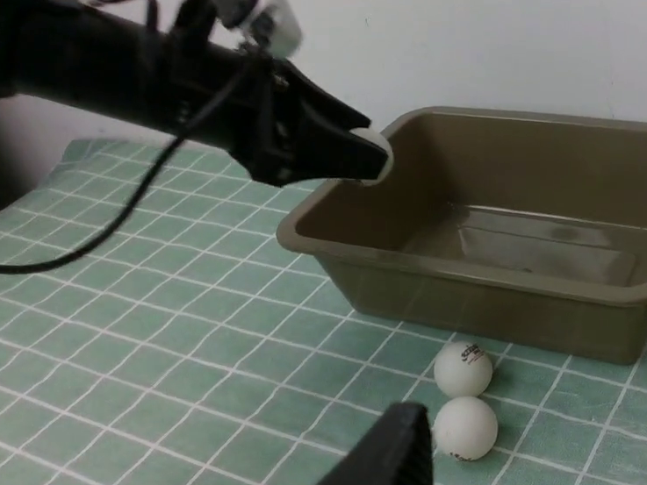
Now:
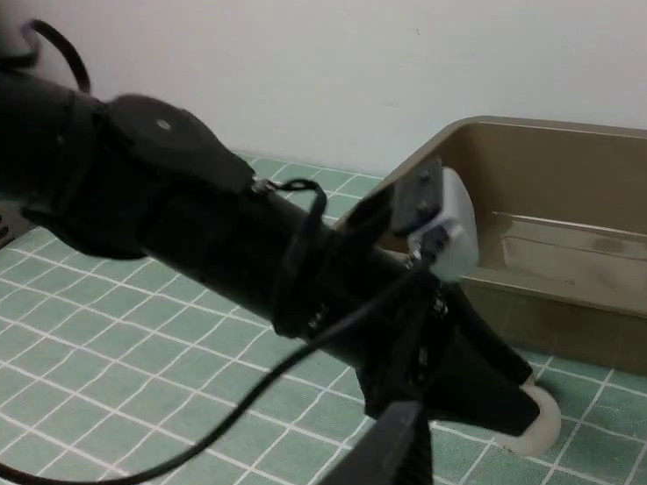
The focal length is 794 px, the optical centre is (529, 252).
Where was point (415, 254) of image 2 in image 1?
moved
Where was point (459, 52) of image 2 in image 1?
[411, 41]
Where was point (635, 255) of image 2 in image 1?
[591, 242]
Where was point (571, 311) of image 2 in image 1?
[527, 299]
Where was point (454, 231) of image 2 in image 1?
moved
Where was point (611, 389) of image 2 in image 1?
[569, 375]
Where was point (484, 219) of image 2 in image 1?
[440, 209]
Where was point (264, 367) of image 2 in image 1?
[216, 363]
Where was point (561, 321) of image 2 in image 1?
[518, 309]
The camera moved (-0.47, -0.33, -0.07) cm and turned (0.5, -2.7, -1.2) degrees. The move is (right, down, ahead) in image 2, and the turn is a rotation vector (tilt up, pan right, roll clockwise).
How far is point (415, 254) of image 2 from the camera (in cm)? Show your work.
Same point in image 1: it moved, so can't triangulate
Depth by eye ≈ 40.1 cm
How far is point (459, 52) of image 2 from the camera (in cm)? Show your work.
Same point in image 1: (411, 41)
Lens distortion: small
Corrected for the turn = (411, 41) rotated by (-0.5, 2.7, 1.2) degrees = (454, 48)
Disparity in x = 454 - 459 = -5 px, too small to triangulate
Depth by eye ≈ 71.8 cm
